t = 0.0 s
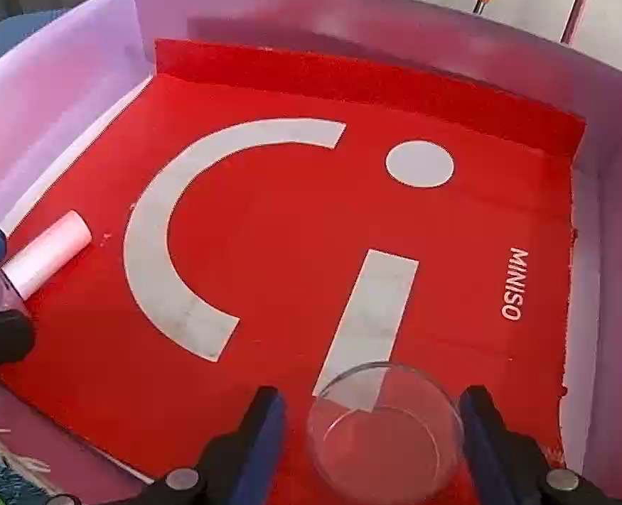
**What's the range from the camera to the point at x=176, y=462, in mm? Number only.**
124

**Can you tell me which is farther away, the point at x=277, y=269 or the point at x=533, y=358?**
point at x=277, y=269

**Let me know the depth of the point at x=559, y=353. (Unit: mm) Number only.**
139

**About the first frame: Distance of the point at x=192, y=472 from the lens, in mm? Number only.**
79

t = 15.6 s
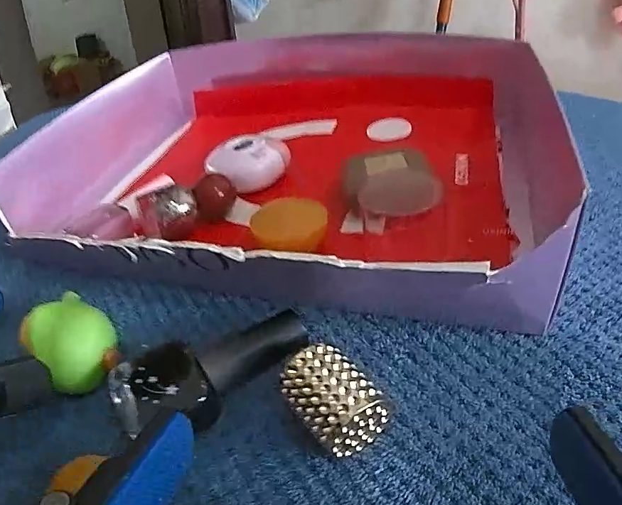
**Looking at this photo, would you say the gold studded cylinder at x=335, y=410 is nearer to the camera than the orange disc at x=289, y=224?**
yes

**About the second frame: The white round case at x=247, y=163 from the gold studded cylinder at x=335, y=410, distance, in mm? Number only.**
169

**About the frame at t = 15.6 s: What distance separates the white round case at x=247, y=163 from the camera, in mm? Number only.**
252

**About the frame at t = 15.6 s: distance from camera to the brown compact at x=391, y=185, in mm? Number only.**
214

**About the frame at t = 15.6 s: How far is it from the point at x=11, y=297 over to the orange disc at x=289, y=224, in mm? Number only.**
187

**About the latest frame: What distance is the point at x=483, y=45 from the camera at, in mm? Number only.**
277

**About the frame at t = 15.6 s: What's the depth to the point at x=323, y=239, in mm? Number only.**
202

